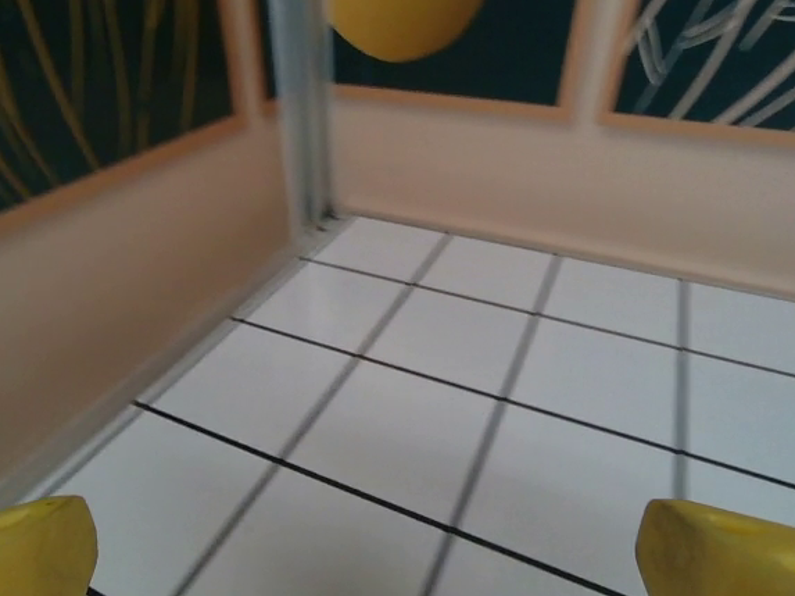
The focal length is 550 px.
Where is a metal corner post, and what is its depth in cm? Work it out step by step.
Position in the image: (298, 114)
Opposite edges: (281, 117), (329, 112)
Span in pixels = sqrt((329 - 281)^2 + (117 - 112)^2) = 48 px
Physical span ≈ 5.0 cm
Depth = focal length * physical span / span in pixels = 550 * 5.0 / 48 = 57.3 cm
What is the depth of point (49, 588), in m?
0.08
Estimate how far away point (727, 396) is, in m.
0.34
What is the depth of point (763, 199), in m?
0.43
